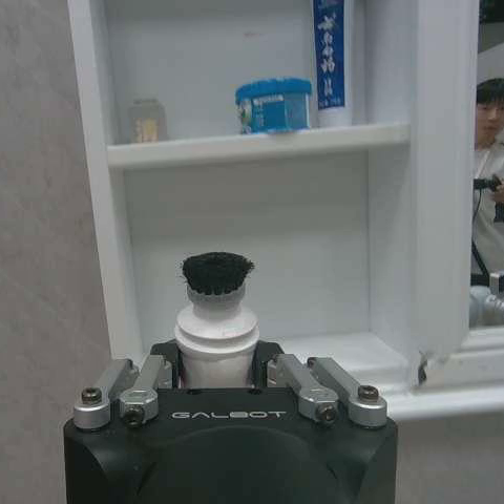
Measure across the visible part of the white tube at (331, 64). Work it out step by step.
Real size ≈ 3.4 cm
Edge pixels: (315, 64), (351, 64)
Size in the image = 351 − 315 = 36 px
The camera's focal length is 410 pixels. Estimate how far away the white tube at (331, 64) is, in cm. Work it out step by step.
Distance from the camera = focal length × real size ÷ size in the image = 410 × 3.4 ÷ 36 = 38.7 cm
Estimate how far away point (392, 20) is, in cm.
36.0
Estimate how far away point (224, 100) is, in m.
0.41
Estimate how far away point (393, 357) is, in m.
0.41
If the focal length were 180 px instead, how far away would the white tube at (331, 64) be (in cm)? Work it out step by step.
Distance from the camera = focal length × real size ÷ size in the image = 180 × 3.4 ÷ 36 = 17.0 cm
